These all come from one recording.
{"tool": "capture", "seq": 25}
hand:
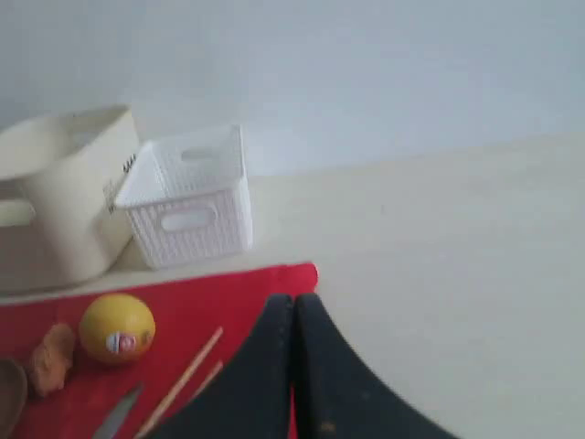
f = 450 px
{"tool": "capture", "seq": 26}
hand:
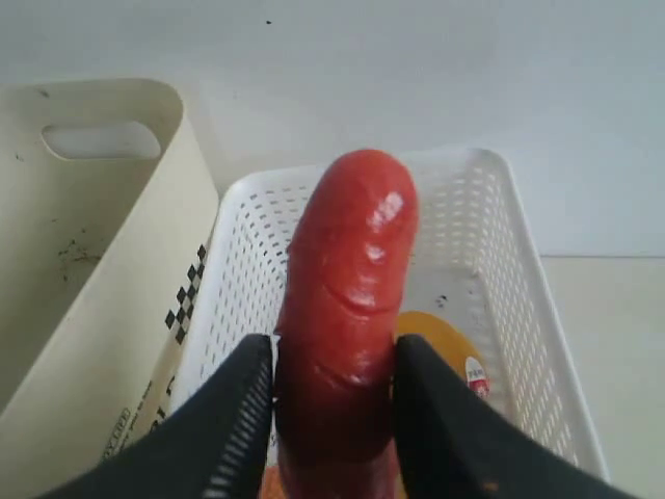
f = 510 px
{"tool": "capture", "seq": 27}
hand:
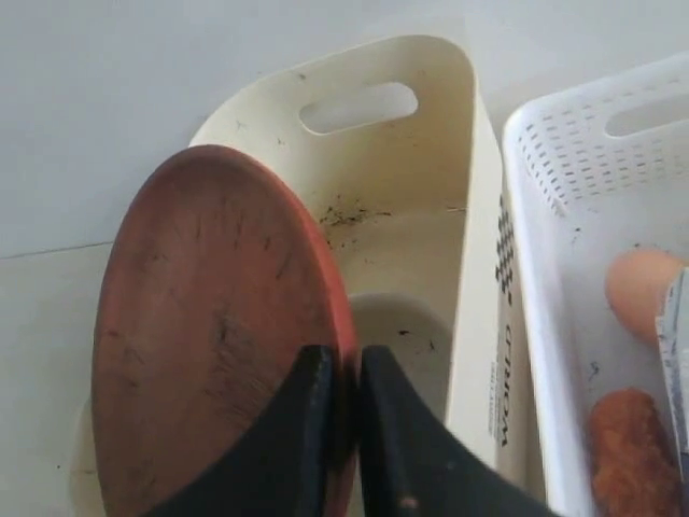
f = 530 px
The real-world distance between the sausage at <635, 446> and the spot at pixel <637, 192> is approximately 5.9 inches.
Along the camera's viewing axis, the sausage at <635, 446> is 8.9 inches out.
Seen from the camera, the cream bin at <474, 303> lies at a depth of 7.8 inches.
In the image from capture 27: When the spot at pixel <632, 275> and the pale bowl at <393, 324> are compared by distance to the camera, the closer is the spot at pixel <632, 275>.
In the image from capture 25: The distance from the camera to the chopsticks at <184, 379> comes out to 14.7 inches.
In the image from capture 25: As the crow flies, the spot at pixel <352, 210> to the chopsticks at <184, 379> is 11.8 inches.
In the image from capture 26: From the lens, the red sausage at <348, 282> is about 3.9 inches away.
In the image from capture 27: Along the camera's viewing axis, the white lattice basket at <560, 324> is 10.5 inches out.
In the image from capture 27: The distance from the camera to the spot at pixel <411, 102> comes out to 12.0 inches.
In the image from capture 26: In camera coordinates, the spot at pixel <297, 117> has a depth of 10.6 inches.
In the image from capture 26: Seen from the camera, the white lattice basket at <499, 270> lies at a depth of 10.4 inches.
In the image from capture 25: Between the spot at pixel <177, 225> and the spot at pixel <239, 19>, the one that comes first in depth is the spot at pixel <177, 225>.
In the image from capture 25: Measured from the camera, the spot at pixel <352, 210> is 22.9 inches away.
